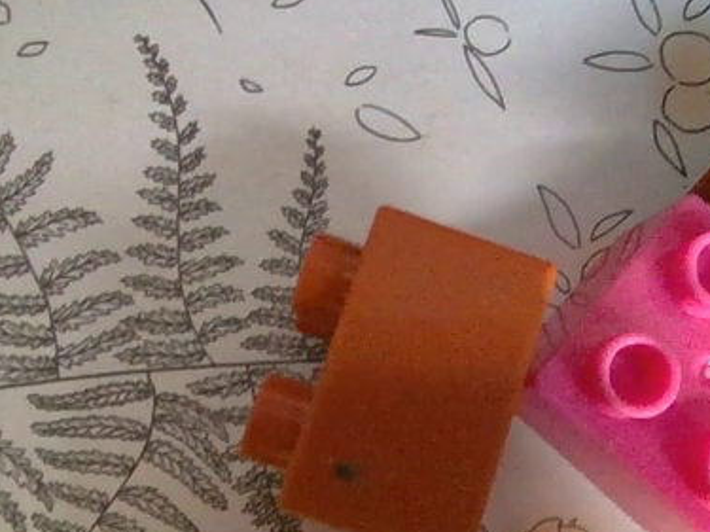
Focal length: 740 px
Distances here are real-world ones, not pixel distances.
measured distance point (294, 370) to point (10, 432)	39 millimetres
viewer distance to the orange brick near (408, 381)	70 millimetres
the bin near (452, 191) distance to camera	not in this picture
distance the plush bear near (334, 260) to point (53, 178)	not visible
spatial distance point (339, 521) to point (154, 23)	78 millimetres
